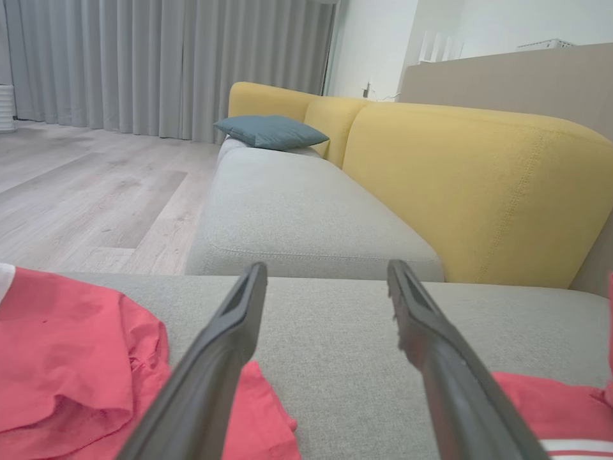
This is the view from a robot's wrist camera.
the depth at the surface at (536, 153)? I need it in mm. 589 millimeters, roughly.
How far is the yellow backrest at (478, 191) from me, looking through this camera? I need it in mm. About 684 millimeters from the camera.
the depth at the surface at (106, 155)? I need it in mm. Maybe 2374 millimeters.
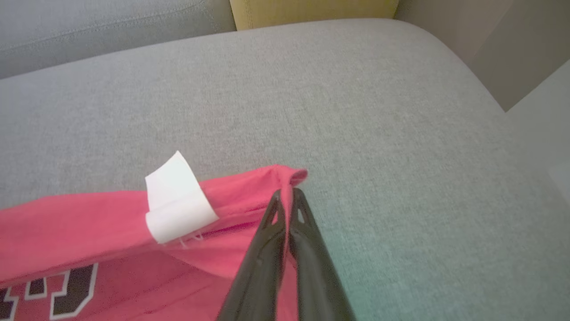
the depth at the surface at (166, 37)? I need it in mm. 396 millimeters, roughly.
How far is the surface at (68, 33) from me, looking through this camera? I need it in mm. About 359 millimeters from the camera.
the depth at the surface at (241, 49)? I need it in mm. Maybe 263 millimeters.
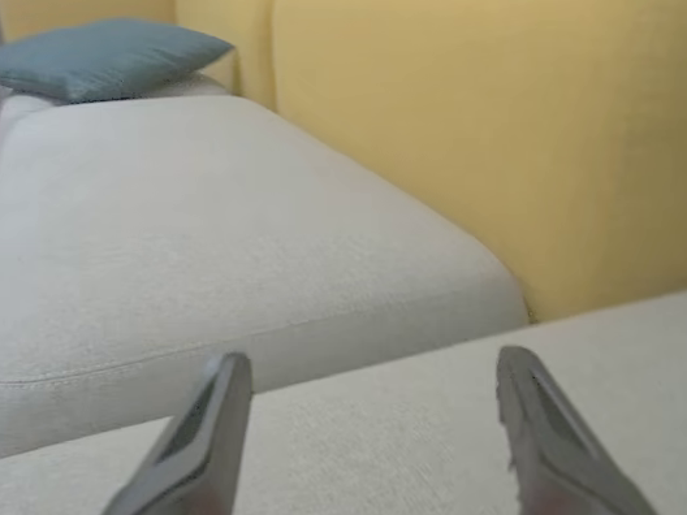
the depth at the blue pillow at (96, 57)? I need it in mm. 1526 millimeters, roughly.
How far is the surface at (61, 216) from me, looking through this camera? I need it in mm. About 763 millimeters from the camera.
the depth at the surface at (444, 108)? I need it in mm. Maybe 860 millimeters.
